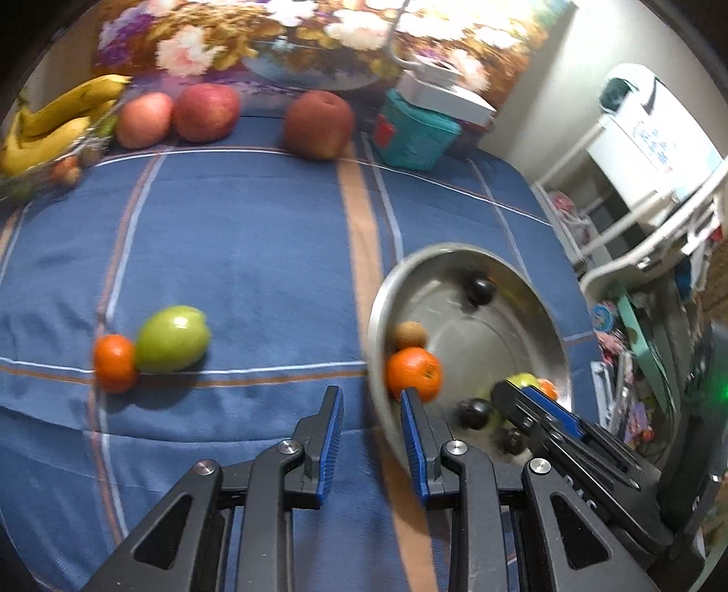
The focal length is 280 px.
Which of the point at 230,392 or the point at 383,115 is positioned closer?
the point at 230,392

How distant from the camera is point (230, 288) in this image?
17.8 cm

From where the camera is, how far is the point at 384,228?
0.244 meters

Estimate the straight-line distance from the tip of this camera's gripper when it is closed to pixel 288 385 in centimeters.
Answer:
6.6

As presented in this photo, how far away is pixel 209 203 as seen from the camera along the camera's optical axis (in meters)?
0.194

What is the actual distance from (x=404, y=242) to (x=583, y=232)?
1.732 ft

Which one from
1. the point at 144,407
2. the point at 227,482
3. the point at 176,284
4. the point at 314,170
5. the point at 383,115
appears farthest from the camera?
the point at 383,115

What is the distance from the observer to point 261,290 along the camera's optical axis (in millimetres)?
186

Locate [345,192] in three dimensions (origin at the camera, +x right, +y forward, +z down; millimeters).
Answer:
(-22, 248, -122)

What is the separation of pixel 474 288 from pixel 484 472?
0.212 m

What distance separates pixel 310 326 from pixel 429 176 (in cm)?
26.1

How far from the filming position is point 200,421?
142 millimetres

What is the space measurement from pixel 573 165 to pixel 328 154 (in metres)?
0.647

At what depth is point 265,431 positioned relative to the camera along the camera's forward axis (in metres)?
0.156

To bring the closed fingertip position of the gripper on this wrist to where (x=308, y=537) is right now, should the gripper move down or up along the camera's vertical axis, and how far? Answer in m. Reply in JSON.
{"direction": "down", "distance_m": 0.105}

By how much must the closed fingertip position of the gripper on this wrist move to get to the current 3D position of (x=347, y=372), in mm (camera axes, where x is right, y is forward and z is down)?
(-14, 60, 2)

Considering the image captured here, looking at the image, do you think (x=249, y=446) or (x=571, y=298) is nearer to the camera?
(x=249, y=446)

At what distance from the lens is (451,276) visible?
9.82 inches

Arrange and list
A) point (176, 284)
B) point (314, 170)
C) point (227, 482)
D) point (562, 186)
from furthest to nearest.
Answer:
1. point (562, 186)
2. point (314, 170)
3. point (176, 284)
4. point (227, 482)

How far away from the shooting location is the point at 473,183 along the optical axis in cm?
36.5

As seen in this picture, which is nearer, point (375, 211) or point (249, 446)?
point (249, 446)

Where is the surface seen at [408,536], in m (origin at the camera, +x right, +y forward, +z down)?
(0.029, 0.157, 0.156)

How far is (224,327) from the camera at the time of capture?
0.555 feet

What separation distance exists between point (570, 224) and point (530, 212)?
0.149m

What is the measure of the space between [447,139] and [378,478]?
1.147ft

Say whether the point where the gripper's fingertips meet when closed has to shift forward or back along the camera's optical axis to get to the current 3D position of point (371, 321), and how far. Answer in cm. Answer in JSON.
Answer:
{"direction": "forward", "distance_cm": 4.8}

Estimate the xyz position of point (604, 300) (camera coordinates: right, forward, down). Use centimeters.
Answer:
(51.4, 44.6, -4.2)
